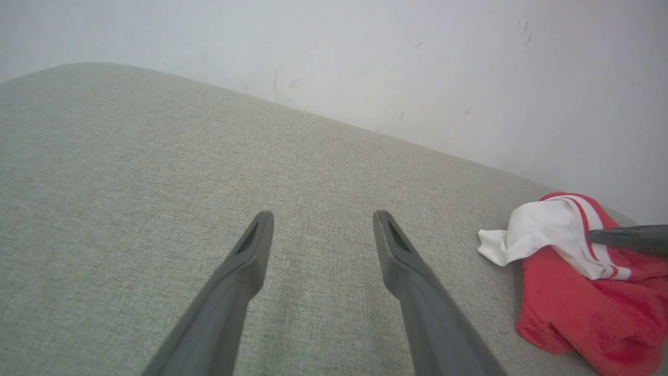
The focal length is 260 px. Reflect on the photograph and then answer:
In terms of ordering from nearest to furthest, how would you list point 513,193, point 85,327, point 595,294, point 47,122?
point 85,327 → point 595,294 → point 47,122 → point 513,193

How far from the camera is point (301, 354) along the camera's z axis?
13.1 centimetres

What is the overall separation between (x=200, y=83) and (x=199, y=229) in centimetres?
27.5

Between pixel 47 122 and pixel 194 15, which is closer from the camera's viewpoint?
pixel 47 122

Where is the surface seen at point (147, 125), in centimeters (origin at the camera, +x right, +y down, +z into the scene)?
(-17.3, -5.4, 23.9)

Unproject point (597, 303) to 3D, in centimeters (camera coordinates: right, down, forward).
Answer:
(17.6, 8.0, 15.8)

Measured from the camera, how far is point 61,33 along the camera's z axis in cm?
45.5

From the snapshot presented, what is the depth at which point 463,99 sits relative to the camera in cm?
50.4

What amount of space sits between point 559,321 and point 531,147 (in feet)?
1.741

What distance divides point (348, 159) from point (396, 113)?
297 mm

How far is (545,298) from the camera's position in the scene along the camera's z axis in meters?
0.169

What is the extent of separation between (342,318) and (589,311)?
0.161 meters

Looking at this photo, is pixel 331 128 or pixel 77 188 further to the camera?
pixel 331 128

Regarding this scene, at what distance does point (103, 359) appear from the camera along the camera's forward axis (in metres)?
0.110

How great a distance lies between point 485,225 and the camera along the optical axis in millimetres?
254

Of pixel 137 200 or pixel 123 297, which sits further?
pixel 137 200

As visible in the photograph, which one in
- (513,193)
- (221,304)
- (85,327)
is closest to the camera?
(221,304)

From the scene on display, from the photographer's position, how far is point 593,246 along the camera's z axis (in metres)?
0.190

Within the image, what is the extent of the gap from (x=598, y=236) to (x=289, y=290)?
0.775 ft

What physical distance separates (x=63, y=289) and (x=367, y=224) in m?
0.186

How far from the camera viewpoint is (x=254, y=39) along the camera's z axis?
0.457m

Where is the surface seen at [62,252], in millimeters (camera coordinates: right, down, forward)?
(-148, 39, 135)

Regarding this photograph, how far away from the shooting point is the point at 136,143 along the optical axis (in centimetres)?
21.4
